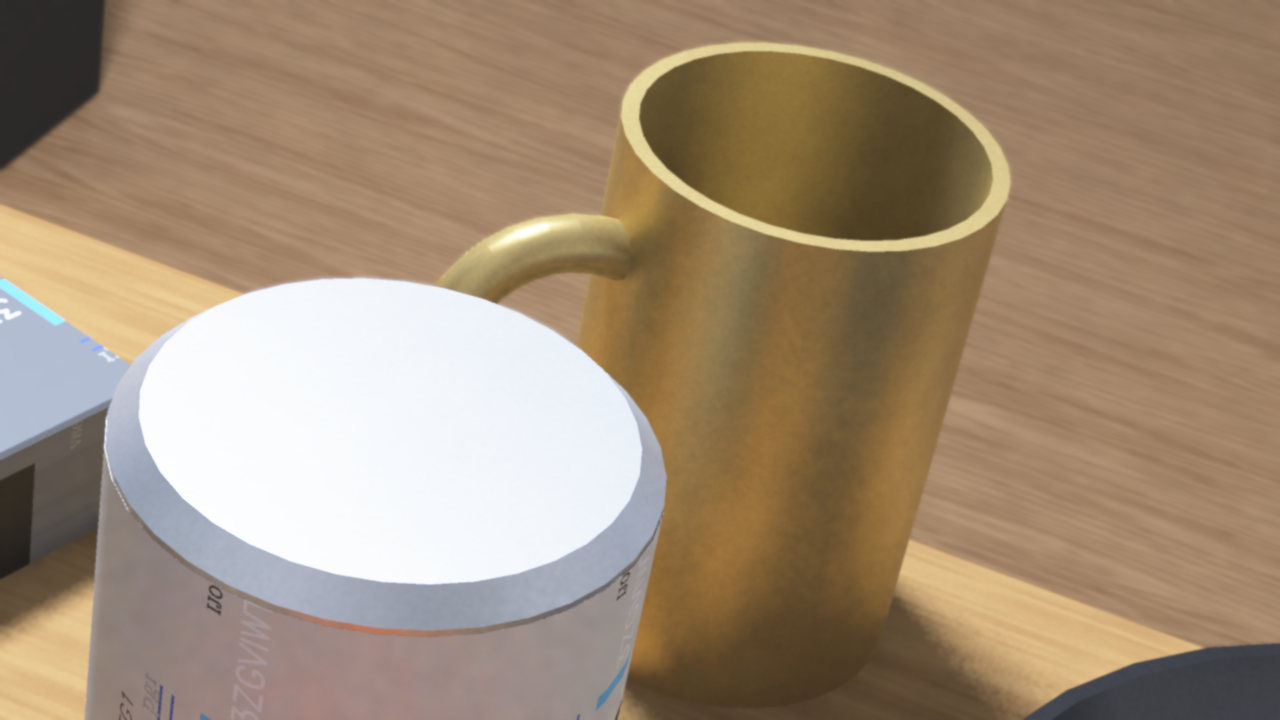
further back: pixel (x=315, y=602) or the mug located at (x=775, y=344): The mug located at (x=775, y=344)
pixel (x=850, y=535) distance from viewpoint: 18.8 in
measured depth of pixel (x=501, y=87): 93.3 in
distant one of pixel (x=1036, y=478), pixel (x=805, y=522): Pixel (x=1036, y=478)
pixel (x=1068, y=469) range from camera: 80.6 in
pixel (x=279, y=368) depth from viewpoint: 14.5 in
